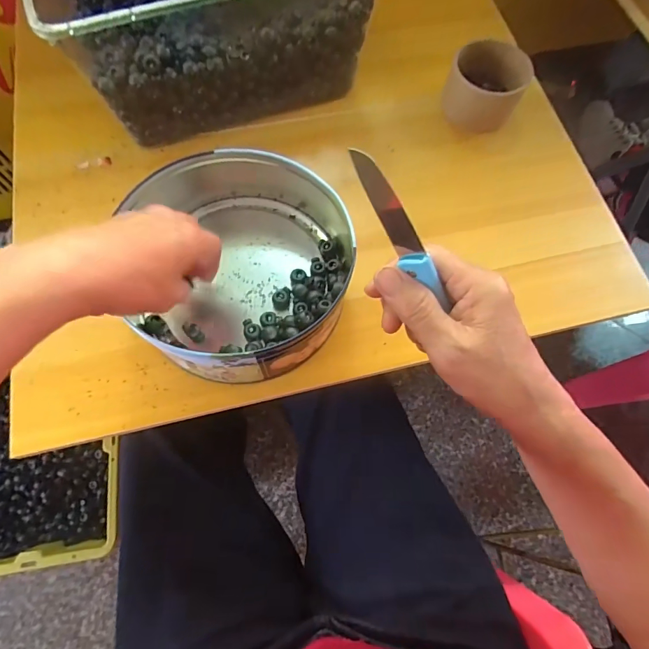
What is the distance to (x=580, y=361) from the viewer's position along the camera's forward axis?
920mm

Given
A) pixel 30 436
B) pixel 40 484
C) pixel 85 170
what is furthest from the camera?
pixel 40 484

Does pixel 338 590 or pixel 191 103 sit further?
pixel 338 590

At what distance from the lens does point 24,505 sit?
1.957ft

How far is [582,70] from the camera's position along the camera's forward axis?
3.745 ft

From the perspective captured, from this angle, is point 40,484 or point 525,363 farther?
point 40,484

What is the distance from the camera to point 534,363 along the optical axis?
234 mm

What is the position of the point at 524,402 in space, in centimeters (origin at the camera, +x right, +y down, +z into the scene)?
(11.5, 4.5, 23.4)

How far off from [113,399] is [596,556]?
386mm

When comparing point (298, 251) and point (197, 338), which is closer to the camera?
point (197, 338)

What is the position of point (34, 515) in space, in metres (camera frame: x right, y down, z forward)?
(-0.423, 0.278, 0.596)

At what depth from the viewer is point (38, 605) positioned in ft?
2.42

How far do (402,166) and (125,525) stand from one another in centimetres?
48.5

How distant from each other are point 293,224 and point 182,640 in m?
0.41

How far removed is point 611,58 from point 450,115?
3.227 ft

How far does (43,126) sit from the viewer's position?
0.43 m

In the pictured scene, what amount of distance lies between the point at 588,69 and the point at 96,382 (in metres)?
1.43

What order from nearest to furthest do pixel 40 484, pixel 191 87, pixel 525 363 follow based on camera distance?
pixel 525 363 < pixel 191 87 < pixel 40 484

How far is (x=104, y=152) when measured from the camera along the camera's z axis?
43.0 centimetres

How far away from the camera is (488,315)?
23.1cm

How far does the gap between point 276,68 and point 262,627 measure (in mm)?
548

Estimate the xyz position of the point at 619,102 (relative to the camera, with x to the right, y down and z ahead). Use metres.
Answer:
(0.782, -0.588, 1.080)

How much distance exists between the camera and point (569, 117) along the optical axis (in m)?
1.21
